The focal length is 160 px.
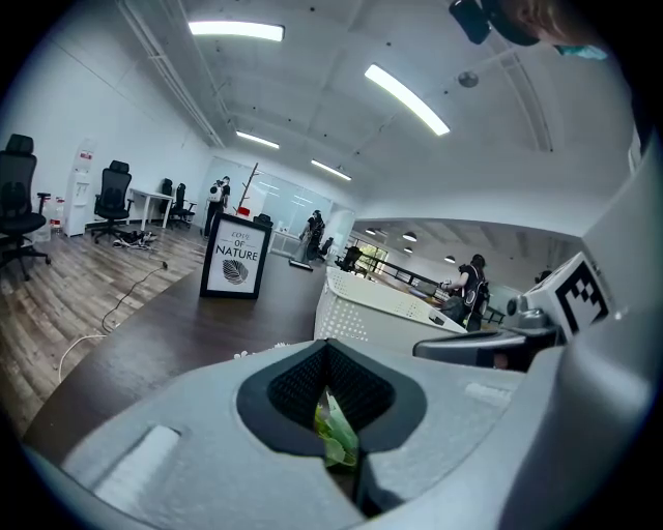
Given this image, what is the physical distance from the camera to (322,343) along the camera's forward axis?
3.92 inches

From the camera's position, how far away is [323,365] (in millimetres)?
96

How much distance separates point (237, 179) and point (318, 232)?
10.572ft

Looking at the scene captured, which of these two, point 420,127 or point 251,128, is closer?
point 420,127

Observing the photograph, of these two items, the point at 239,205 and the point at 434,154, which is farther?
the point at 434,154

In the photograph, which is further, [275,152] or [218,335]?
[275,152]

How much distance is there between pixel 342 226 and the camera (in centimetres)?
505.6

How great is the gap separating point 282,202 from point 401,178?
3490mm

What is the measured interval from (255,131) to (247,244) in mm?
5573

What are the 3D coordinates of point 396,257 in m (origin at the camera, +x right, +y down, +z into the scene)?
(2.164, -0.179, 4.725)

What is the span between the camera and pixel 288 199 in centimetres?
454.4

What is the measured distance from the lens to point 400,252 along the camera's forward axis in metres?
4.70

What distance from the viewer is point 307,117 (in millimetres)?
2973

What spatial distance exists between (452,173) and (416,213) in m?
1.11

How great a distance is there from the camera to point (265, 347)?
0.853ft

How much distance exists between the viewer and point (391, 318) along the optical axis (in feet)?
0.86

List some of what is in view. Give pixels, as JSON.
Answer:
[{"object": "flowers", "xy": [335, 434]}]

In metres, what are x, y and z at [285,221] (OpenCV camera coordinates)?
(-1.295, -1.284, 4.621)
